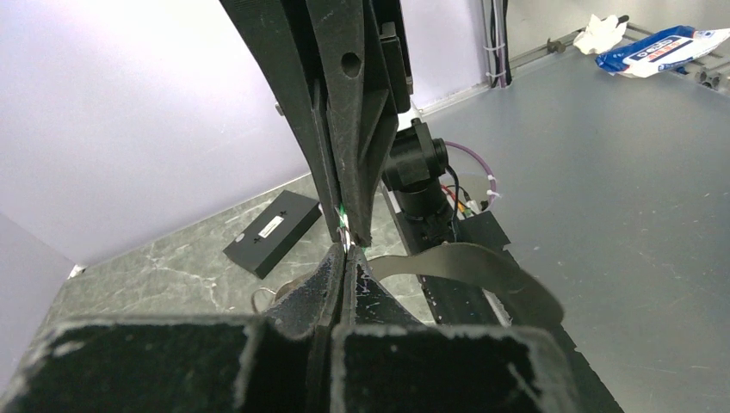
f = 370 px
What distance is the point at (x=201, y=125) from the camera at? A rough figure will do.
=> 703 mm
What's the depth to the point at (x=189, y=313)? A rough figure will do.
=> 588 mm
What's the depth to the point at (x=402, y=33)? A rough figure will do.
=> 177 mm
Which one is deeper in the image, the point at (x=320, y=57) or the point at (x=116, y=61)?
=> The point at (x=116, y=61)
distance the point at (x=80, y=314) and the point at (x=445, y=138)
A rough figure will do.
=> 754 mm
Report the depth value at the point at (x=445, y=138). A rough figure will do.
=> 678 mm
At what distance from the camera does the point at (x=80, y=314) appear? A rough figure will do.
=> 687 mm
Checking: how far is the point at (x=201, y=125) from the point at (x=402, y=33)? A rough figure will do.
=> 624 mm
